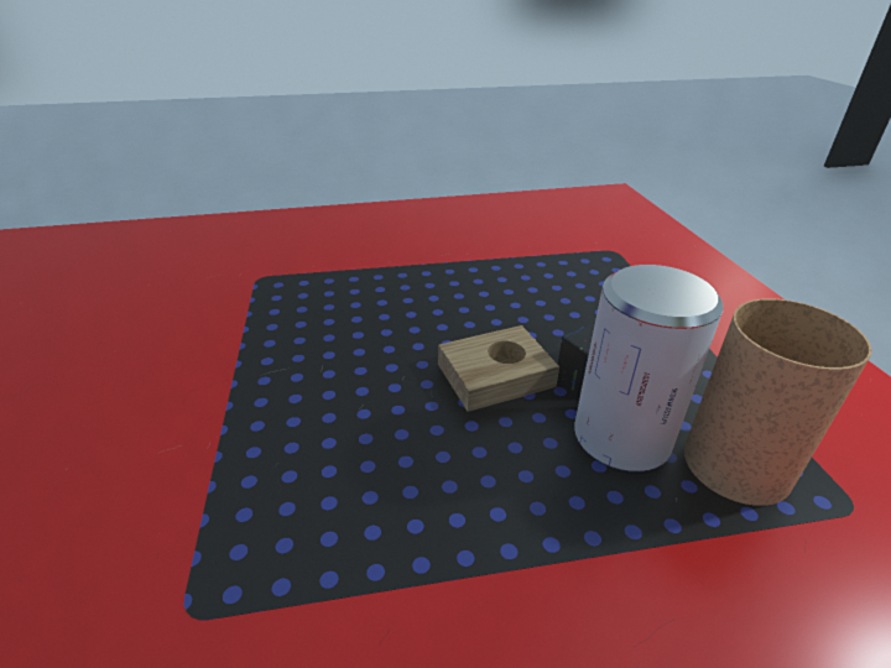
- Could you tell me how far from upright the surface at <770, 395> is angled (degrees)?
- About 0 degrees.
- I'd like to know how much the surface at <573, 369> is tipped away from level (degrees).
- About 90 degrees.
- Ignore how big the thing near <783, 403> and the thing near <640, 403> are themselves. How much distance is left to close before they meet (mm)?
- About 8mm.
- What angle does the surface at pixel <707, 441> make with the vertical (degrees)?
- About 0 degrees.
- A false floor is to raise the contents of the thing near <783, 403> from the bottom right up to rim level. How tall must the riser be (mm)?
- About 104mm.
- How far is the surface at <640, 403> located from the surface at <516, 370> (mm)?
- About 110mm.
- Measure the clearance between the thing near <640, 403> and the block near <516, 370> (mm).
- About 33mm.
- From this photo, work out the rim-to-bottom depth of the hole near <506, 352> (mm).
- About 17mm.
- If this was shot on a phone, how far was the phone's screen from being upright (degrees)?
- About 35 degrees.
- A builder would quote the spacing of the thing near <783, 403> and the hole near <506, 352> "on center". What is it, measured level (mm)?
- About 175mm.
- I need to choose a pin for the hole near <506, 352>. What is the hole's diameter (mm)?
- About 30mm.
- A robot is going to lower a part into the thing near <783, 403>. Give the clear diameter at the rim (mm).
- About 65mm.
